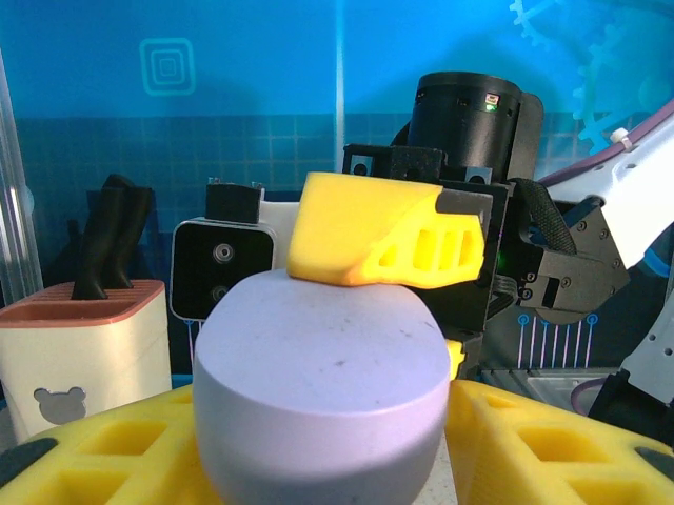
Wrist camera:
Checking the surface at (302, 357) against the surface at (6, 173), the one with less depth is the surface at (302, 357).
Checking the surface at (512, 421) against the surface at (65, 201), the one with less depth is the surface at (512, 421).
Taking depth into account, the surface at (335, 18) and the surface at (65, 201) are 486 mm apart.
Going straight from the surface at (302, 357) to the surface at (179, 43) covers 638 mm.
Going straight from the surface at (6, 173) to the surface at (552, 96) covers 801 mm.
